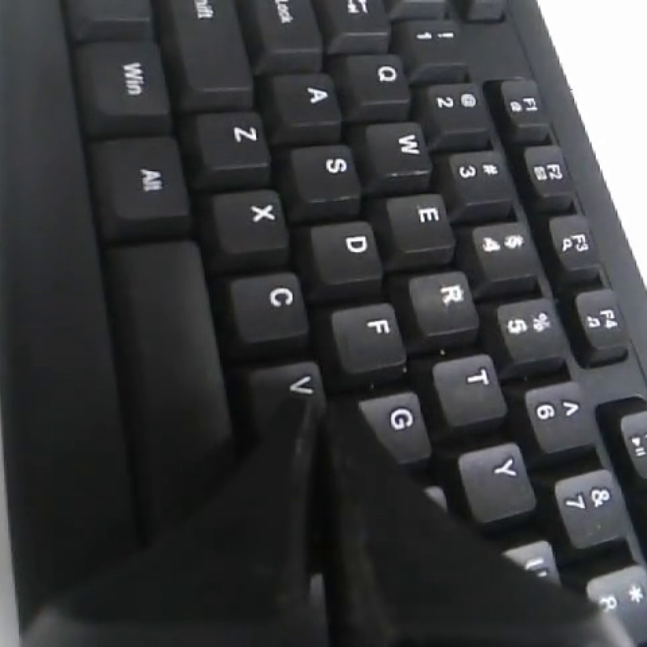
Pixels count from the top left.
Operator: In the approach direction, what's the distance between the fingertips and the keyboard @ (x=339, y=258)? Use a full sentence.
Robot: The along-axis distance from the fingertips to the keyboard @ (x=339, y=258) works out to 35 mm.
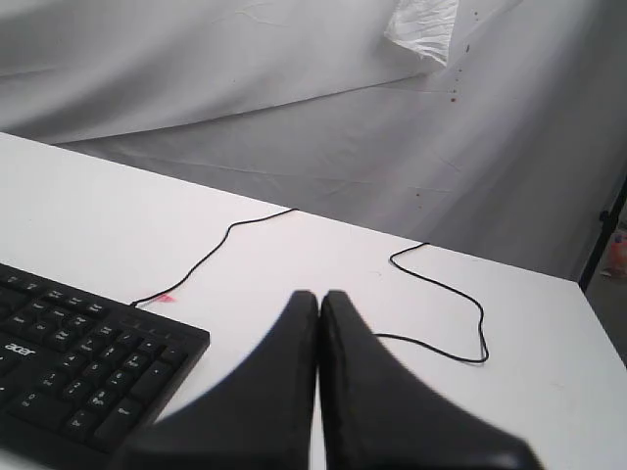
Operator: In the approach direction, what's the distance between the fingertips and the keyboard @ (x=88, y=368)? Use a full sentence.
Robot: The along-axis distance from the fingertips to the keyboard @ (x=88, y=368) works out to 184 mm.
